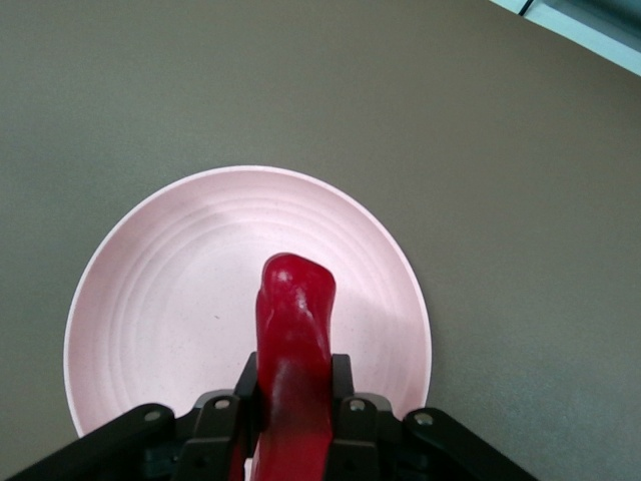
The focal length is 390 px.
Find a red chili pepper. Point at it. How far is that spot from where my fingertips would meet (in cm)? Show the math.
Where the fingertips would meet: at (299, 391), depth ≈ 16.4 cm
Red chili pepper: at (294, 301), depth ≈ 13.8 cm
Ahead = object depth − fingertip depth = 13.8 − 16.4 = -2.6 cm
Right of the fingertips ≈ 0.0 cm
Down from the fingertips ≈ -4.2 cm
Total distance = √(ahead² + right² + down²) = √((-2.6)² + 0.0² + (-4.2)²) = 4.9 cm
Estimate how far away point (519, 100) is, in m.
0.241
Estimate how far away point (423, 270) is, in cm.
23.3
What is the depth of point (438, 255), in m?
0.233
